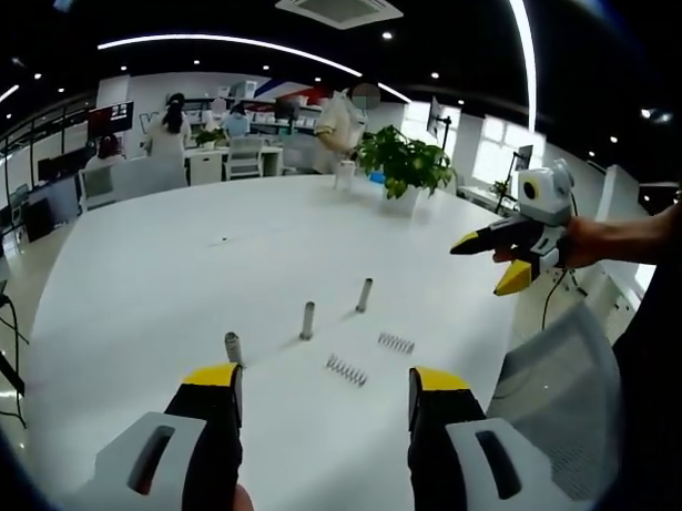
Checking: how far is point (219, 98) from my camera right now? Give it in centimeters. 386.7
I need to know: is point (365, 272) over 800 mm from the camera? No
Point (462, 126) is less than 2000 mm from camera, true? No
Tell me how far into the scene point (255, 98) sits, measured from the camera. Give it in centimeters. 450.5
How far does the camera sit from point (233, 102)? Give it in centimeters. 415.2
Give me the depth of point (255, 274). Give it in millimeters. 400
